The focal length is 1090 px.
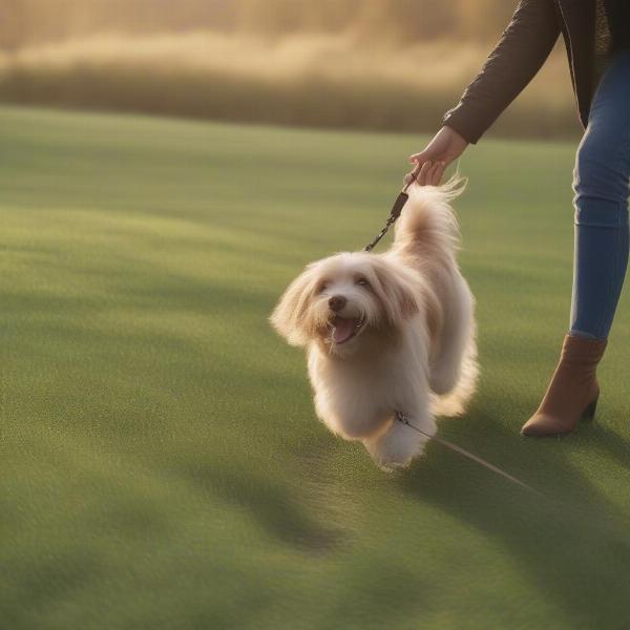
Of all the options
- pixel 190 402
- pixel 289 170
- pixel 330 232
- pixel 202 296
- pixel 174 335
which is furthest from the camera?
pixel 289 170

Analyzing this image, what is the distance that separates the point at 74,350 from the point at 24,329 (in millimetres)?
294

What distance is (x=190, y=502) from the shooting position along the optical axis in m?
2.18

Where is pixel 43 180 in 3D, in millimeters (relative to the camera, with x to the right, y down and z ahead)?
(-2047, -1018, 8195)

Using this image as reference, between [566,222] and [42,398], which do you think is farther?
[566,222]

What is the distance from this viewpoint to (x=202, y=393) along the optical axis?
2916mm

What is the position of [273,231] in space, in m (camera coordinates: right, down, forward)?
(-0.23, -0.47, 6.09)

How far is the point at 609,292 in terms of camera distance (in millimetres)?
2684

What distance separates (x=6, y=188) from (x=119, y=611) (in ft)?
20.3

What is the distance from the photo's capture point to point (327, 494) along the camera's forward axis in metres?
2.29

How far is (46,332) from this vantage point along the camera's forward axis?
11.3 ft

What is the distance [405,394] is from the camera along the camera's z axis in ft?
8.36

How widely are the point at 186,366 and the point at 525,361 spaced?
1.07 metres

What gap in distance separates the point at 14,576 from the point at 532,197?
726cm

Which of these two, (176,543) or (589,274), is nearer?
(176,543)

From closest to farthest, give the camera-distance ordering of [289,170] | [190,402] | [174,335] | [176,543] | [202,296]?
[176,543] < [190,402] < [174,335] < [202,296] < [289,170]

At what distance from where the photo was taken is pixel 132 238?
5480 millimetres

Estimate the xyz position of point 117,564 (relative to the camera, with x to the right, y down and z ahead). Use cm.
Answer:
(-34, 43, 187)

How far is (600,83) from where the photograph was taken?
271 cm

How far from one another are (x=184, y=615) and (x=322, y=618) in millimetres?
218

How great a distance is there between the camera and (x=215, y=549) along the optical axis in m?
1.95

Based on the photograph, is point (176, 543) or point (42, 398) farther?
point (42, 398)

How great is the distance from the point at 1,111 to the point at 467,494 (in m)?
14.0
